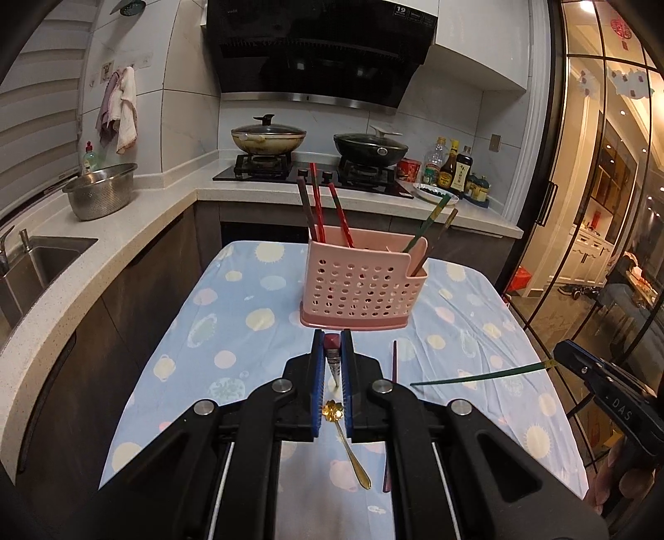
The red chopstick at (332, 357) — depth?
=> 118 millimeters.
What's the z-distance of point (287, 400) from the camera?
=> 75 millimeters.
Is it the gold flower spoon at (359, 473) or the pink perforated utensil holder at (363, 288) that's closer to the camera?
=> The gold flower spoon.
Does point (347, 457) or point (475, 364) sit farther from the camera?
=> Point (475, 364).
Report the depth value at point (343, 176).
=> 1024 millimeters.
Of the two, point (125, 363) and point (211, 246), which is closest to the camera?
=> Point (125, 363).
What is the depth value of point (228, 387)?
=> 282 millimeters.
